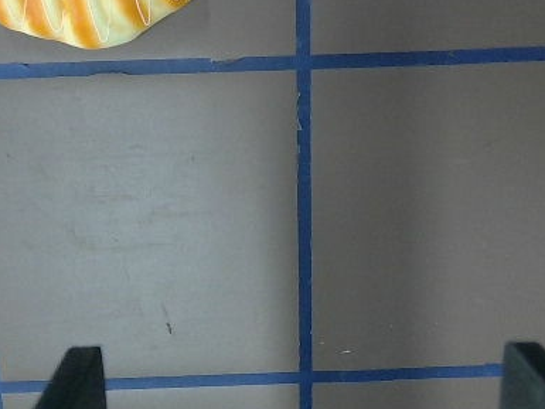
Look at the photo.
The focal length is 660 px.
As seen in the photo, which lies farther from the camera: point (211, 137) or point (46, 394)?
Point (211, 137) sits farther back.
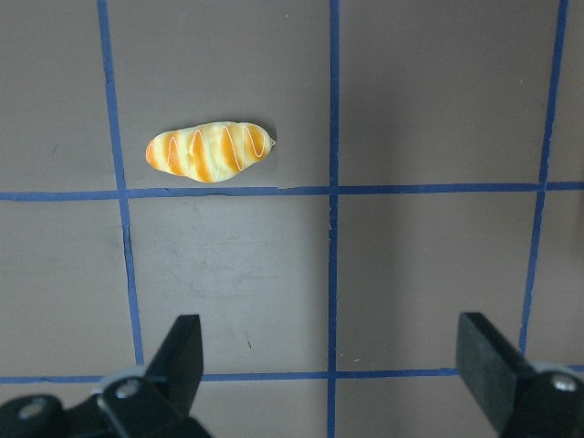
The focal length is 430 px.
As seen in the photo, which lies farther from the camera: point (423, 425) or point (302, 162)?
Point (423, 425) sits farther back.
